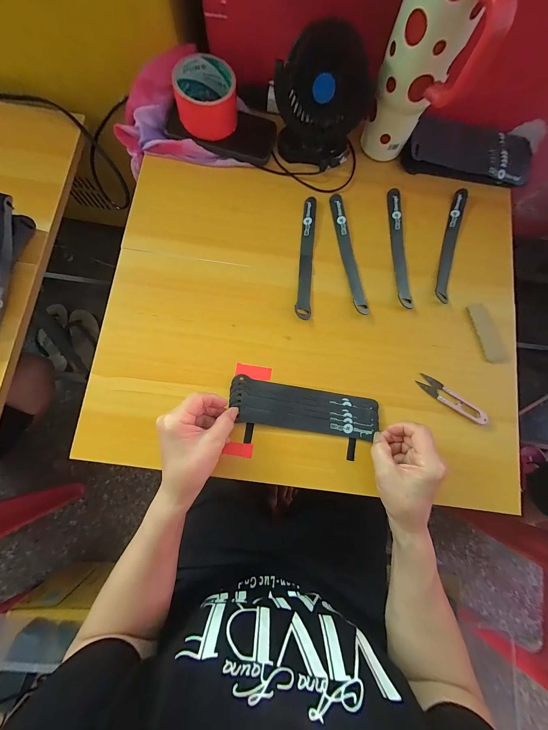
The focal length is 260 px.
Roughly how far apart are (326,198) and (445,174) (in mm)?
199

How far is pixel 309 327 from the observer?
0.375 metres

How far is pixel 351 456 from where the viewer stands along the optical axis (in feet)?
1.154

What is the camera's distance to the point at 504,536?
654 mm

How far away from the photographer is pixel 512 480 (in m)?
0.361

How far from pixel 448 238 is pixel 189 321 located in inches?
16.47

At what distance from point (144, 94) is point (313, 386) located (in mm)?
501

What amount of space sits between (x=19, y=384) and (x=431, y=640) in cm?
85.3

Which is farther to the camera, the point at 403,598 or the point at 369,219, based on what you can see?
the point at 369,219

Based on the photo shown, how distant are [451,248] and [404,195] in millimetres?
112

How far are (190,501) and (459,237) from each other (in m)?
0.529

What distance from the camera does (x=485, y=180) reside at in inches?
16.76

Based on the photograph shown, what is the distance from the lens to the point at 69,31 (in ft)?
1.725

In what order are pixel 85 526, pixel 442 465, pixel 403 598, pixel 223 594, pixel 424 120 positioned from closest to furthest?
pixel 442 465 → pixel 403 598 → pixel 223 594 → pixel 424 120 → pixel 85 526

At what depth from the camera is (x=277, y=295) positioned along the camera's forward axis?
1.252 feet

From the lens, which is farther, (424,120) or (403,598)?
(424,120)

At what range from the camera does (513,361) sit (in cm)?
38.4

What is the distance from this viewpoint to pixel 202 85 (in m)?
0.395

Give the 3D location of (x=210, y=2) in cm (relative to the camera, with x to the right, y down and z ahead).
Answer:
(-8.4, -48.6, 35.3)

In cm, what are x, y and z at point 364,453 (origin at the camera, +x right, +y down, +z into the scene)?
(12.0, 11.7, 34.7)

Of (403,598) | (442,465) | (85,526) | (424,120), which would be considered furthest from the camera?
(85,526)

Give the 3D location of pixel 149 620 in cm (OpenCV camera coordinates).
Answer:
(-14.3, 29.5, 30.4)

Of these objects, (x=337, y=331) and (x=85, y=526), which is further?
(x=85, y=526)
